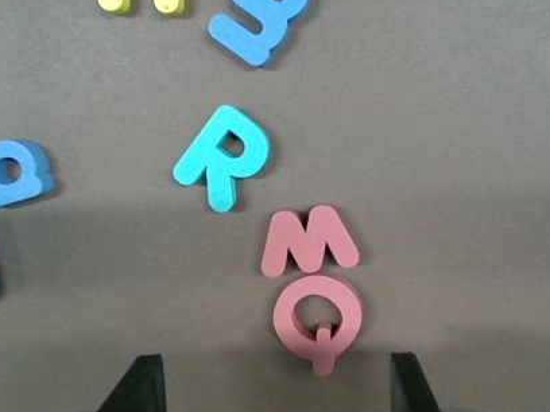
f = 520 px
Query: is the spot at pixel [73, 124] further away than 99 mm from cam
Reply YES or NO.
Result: YES
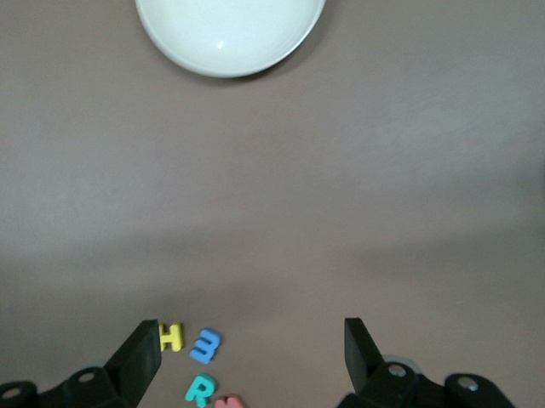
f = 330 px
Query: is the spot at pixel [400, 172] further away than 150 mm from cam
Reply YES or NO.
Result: YES
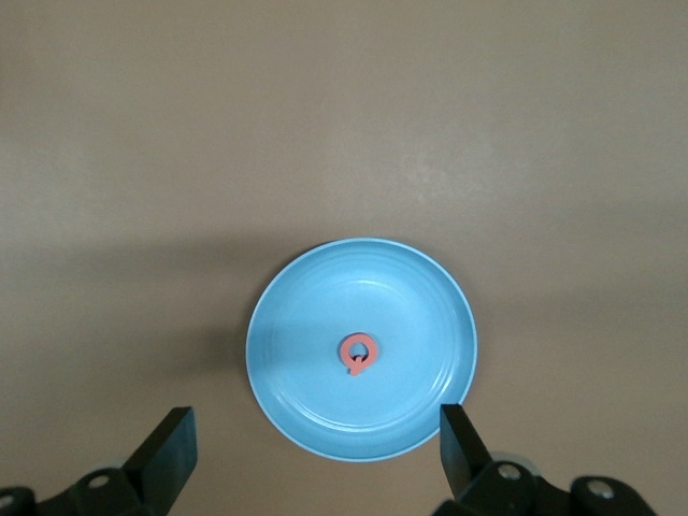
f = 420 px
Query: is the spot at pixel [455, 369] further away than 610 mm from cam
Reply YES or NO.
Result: NO
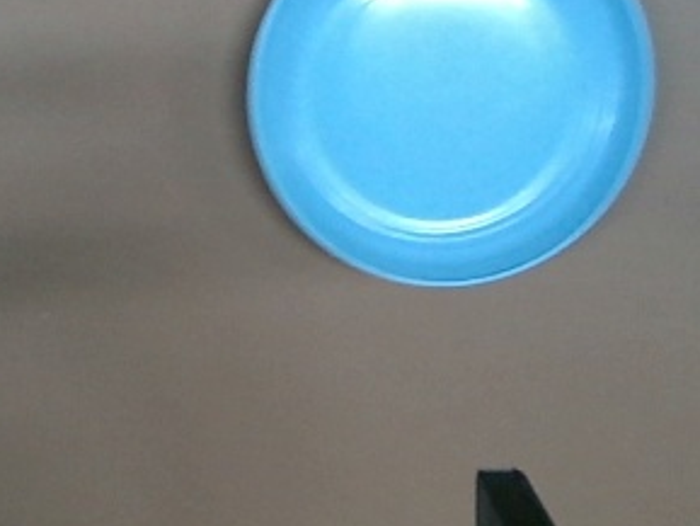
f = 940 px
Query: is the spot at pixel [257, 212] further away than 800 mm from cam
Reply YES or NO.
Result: NO
